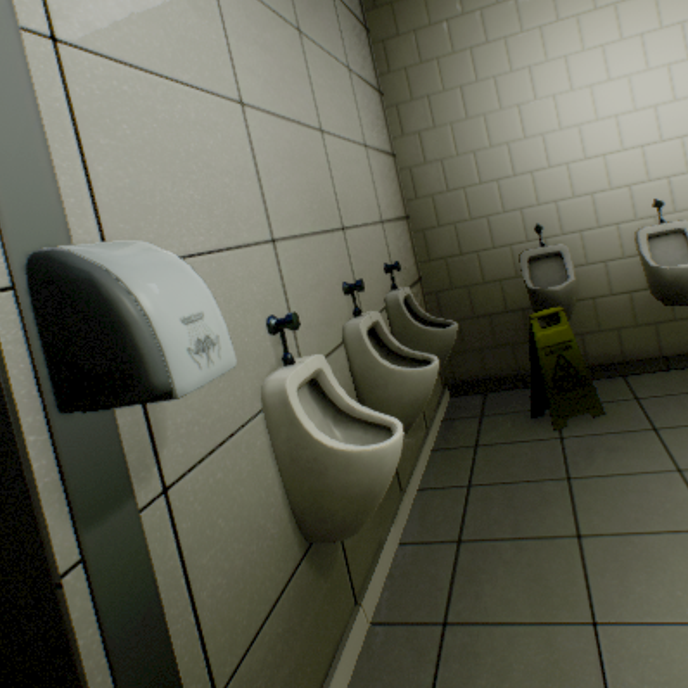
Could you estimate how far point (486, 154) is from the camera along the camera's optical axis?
3.96 m

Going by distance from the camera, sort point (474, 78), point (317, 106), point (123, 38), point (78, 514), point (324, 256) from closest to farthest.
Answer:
1. point (78, 514)
2. point (123, 38)
3. point (324, 256)
4. point (317, 106)
5. point (474, 78)

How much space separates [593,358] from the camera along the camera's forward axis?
13.5 feet

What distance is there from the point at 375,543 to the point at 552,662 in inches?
32.0

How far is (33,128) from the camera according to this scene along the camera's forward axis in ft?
3.31

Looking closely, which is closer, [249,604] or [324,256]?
[249,604]

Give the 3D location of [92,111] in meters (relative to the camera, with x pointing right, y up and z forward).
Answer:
(-0.55, 0.51, 1.16)

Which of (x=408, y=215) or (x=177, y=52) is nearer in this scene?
(x=177, y=52)

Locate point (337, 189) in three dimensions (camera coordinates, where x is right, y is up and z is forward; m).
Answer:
(-0.03, 0.78, 2.68)

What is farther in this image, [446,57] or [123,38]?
[446,57]

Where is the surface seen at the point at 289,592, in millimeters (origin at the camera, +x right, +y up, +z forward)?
(-153, -699, 1723)

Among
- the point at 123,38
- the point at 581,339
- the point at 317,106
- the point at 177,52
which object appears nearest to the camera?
the point at 123,38

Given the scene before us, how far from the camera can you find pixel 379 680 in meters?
1.95

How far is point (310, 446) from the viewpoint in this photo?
169cm

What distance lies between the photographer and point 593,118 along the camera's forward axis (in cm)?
368

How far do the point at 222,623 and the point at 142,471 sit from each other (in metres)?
0.45

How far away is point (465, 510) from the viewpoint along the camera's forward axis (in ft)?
9.22

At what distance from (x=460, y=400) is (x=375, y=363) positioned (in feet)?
7.01

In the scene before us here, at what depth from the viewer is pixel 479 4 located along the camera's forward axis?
370 cm

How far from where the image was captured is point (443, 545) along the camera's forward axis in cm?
258

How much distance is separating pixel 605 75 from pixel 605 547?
3.06 meters

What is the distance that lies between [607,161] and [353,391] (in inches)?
105

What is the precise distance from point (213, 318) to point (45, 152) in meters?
0.45
